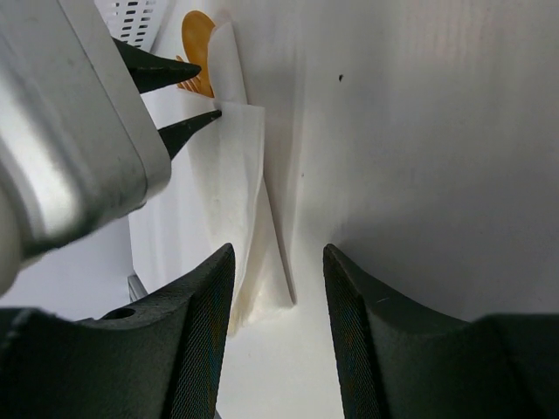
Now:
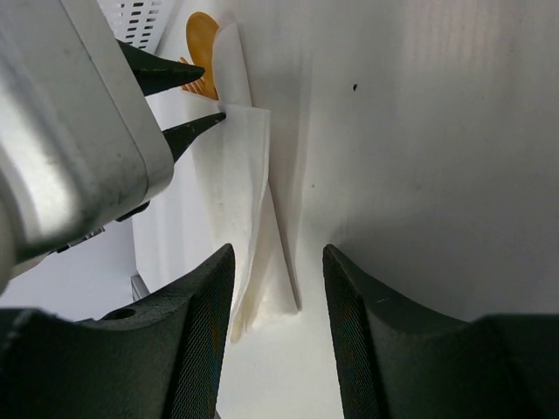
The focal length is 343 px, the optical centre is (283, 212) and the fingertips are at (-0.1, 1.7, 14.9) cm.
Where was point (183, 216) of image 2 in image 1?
[180, 213]
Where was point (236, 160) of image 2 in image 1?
[231, 158]
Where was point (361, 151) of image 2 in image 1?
[353, 147]
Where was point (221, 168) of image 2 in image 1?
[217, 166]
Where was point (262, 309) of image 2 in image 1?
[258, 303]
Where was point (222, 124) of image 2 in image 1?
[217, 122]
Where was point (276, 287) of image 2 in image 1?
[271, 282]
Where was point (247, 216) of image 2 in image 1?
[243, 212]
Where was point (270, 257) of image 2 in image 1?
[265, 252]
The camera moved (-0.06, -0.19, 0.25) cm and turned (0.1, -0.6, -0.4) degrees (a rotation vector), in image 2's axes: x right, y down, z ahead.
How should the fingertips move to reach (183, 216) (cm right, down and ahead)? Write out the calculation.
In image 1: (180, 213)
Lens distortion: small
Corrected for the turn = (180, 213) rotated by (-0.1, 0.6, 0.4) degrees = (184, 213)
Parallax in y = 213 - 216 = -3 px, too small to triangulate
Depth ≈ 33.3 cm
Right of the camera = (x - centre x) * depth / focal length = (183 - 283) * 33.3 / 343 = -9.7 cm
Down from the camera = (y - centre y) * depth / focal length = (216 - 212) * 33.3 / 343 = 0.4 cm
Offset = (right, down, depth) - fingertips = (-9.7, 0.4, 33.3) - (-0.1, 1.7, 14.9) = (-9.6, -1.3, 18.4) cm
Between the fingers? no
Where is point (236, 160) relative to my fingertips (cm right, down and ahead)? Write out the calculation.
In image 1: (231, 158)
Lens distortion: small
Corrected for the turn = (231, 158) rotated by (-0.1, 0.6, 0.4) degrees = (235, 158)
Parallax in y = 158 - 160 = -2 px, too small to triangulate
Depth ≈ 20.3 cm
Right of the camera = (x - centre x) * depth / focal length = (236 - 283) * 20.3 / 343 = -2.8 cm
Down from the camera = (y - centre y) * depth / focal length = (160 - 212) * 20.3 / 343 = -3.1 cm
Offset = (right, down, depth) - fingertips = (-2.8, -3.1, 20.3) - (-0.1, 1.7, 14.9) = (-2.7, -4.8, 5.4) cm
Between the fingers? no
